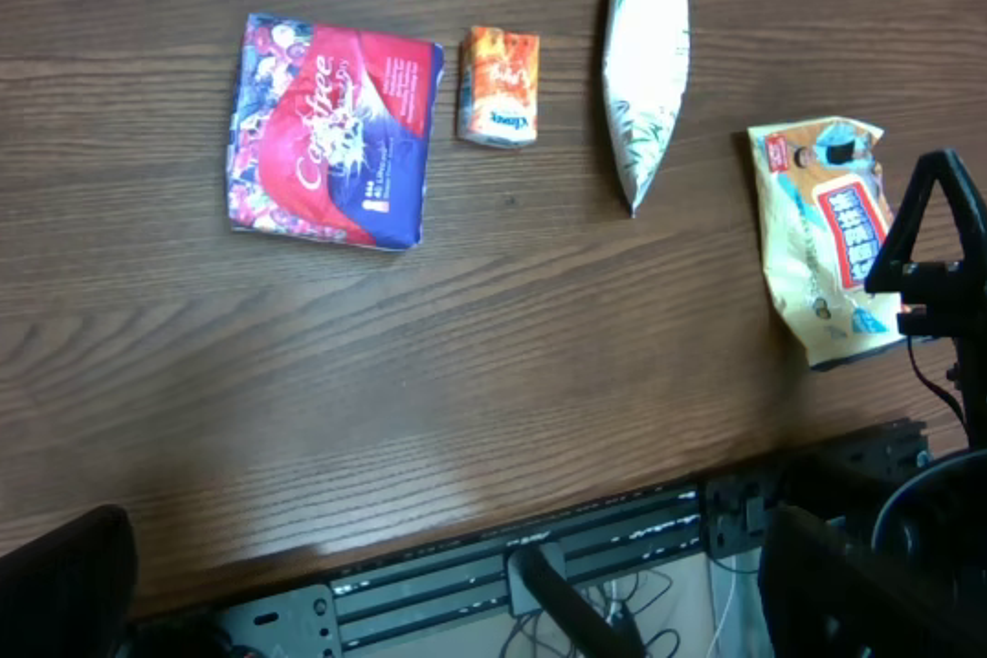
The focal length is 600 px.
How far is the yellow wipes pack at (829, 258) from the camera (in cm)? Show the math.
True size ≈ 20.0 cm
Endpoints: (814, 119), (840, 359)
Size in pixels = √((840 − 814)² + (359 − 119)²) = 241 px
Distance from the camera = focal length × true size / size in pixels = 600 × 20.0 / 241 = 49.8 cm
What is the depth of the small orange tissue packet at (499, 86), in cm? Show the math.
True size ≈ 5.3 cm
Endpoints: (462, 86), (537, 88)
Size in pixels = √((537 − 462)² + (88 − 86)²) = 75 px
Distance from the camera = focal length × true size / size in pixels = 600 × 5.3 / 75 = 42.4 cm
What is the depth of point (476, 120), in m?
0.416
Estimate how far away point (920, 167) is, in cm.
31.6
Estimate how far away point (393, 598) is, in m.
0.065
